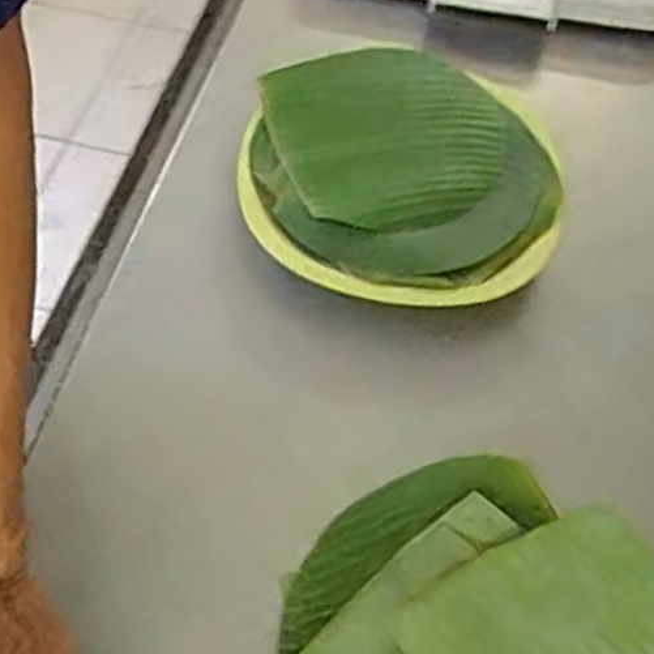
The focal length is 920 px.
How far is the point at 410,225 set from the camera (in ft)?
2.214

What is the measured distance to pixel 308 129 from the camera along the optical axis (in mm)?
724

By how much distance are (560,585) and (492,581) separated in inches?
1.44

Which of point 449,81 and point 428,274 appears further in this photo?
point 449,81

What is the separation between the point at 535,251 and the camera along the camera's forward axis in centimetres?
66.3

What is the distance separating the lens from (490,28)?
2.750 feet

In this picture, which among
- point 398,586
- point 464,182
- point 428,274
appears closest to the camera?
point 398,586

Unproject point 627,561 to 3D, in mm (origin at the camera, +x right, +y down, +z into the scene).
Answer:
(164, 129, 531)

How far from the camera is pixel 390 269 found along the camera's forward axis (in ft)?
2.088

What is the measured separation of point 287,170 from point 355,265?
3.82 inches

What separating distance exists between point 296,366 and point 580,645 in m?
0.264

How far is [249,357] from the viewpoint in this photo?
26.42 inches

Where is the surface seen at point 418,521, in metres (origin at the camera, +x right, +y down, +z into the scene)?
(0.053, 0.114, 0.556)

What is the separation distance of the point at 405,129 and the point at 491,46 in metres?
0.168

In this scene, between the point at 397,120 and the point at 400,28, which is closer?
the point at 397,120

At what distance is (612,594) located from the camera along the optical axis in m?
0.526

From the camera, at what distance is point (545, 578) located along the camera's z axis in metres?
0.531

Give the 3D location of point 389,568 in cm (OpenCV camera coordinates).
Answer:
(3.5, 13.7, 53.7)

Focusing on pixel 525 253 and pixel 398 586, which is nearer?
pixel 398 586

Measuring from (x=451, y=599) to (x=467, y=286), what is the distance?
0.699ft

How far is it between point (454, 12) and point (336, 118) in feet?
0.624

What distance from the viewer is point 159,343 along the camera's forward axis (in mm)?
658

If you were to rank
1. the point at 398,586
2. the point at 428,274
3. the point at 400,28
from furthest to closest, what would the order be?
1. the point at 400,28
2. the point at 428,274
3. the point at 398,586
